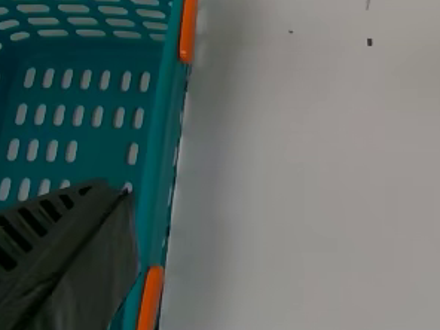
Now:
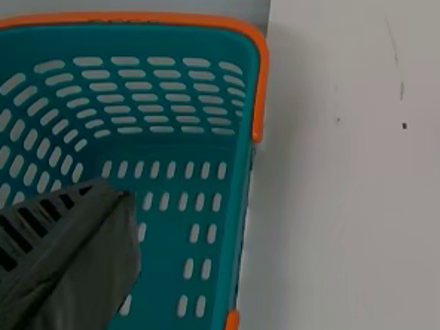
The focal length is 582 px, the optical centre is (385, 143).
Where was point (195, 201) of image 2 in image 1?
[133, 117]
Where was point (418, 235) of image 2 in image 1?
[380, 172]
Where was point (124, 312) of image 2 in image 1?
hidden
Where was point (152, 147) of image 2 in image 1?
[80, 54]
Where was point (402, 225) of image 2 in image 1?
[361, 160]
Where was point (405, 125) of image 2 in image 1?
[370, 41]
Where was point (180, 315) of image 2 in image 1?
hidden
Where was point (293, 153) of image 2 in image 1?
[236, 71]
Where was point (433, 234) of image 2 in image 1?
[397, 171]
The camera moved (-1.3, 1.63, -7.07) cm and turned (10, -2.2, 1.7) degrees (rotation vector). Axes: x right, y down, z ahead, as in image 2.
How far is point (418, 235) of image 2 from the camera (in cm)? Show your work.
In image 1: (380, 172)
Lens distortion: small
Corrected for the turn = (380, 172) rotated by (-10, 2.2, -1.7) degrees = (405, 276)
Parallax in y = 276 - 235 = 41 px
Pixels from centre = 276 - 143 = 133 px
Depth = (focal length * move down - pixels from centre * move ahead) / parallax = (582 * 1.63 - 133 * (-7.07)) / 41 = (948.66 - (-940.31)) / 41 = 1888.97 / 41 = 46.1 cm
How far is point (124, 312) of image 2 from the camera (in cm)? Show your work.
In image 1: hidden, so can't triangulate
Depth by eye ≈ 56.8 cm
